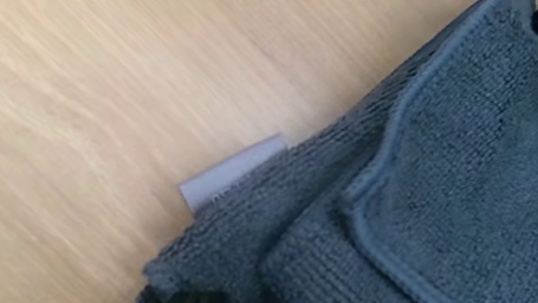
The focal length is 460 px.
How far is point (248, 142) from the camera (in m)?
0.140
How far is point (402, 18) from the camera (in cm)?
16.7
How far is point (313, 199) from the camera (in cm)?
12.3
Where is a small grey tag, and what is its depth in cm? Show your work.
Location: (233, 171)
Endpoints: (184, 200), (276, 135)
Size in pixels = √((276 − 184)² + (200 − 135)²) = 113 px
Actual size ≈ 3.5 cm
Depth = focal length × actual size / size in pixels = 460 × 3.5 / 113 = 14.2 cm
